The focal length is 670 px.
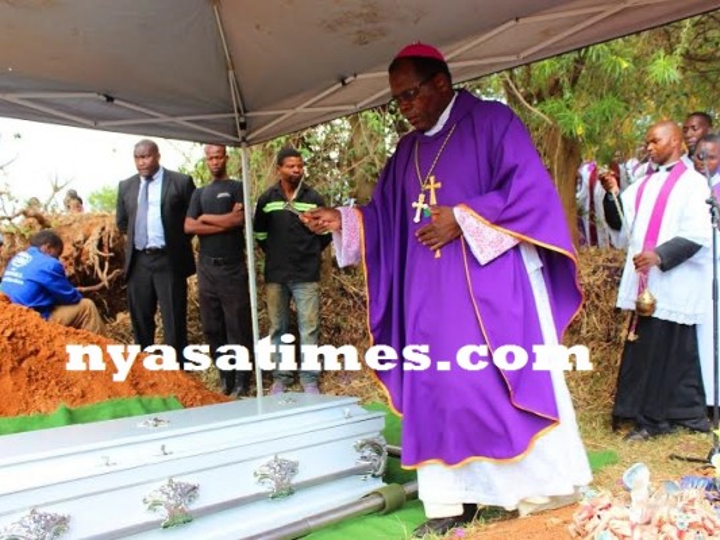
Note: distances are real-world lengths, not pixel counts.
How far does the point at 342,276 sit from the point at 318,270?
1.37 m

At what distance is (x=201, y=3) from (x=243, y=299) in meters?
2.45

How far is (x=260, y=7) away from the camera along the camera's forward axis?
11.5ft

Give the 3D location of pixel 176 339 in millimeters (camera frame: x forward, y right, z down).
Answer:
(5209, -1433, 543)

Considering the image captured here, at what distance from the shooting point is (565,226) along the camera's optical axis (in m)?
2.78

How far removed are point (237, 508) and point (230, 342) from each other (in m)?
2.82

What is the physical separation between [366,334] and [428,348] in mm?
3552

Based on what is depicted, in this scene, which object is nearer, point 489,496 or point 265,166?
point 489,496

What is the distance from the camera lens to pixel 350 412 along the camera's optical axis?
10.3ft

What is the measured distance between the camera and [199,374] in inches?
234

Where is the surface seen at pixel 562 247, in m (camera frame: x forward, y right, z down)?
(2.72, 0.82, -0.09)

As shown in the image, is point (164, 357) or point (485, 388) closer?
point (485, 388)

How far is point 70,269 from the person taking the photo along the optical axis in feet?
23.4

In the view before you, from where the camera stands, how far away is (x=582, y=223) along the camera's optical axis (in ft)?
25.1

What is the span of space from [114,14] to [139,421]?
201 cm

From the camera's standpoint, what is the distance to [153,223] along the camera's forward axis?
5.16m

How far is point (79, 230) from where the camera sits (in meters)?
7.30

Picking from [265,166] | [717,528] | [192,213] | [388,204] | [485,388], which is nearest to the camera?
[717,528]

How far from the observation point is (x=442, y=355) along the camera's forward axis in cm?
275

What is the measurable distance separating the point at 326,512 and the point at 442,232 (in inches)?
49.1

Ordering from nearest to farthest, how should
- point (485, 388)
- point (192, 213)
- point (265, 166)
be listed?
1. point (485, 388)
2. point (192, 213)
3. point (265, 166)

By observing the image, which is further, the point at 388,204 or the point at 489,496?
the point at 388,204

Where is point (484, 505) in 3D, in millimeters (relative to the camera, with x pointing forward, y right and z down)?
(2872, 530, 1007)
